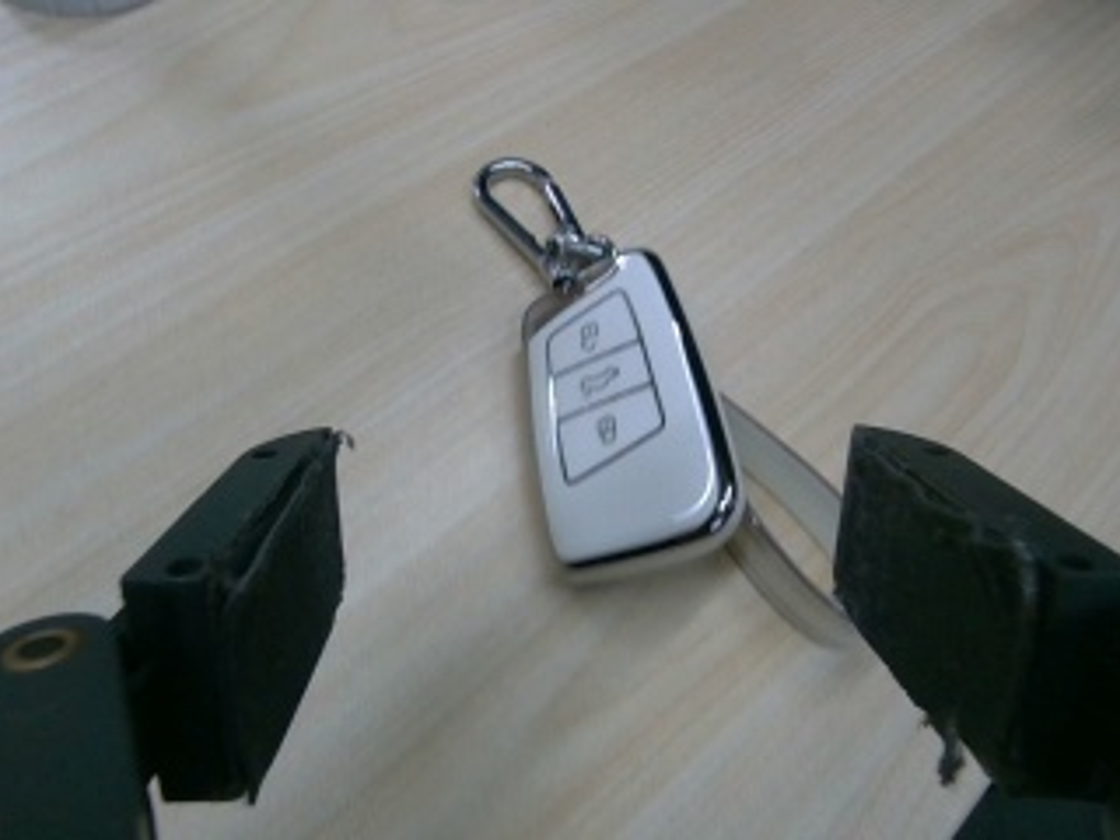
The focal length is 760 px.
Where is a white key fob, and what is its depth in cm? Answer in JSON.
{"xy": [638, 463], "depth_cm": 14.7}
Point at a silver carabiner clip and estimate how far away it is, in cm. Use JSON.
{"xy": [575, 253], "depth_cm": 18.7}
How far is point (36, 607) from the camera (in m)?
0.144
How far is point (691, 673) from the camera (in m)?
0.153
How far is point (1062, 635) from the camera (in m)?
0.064
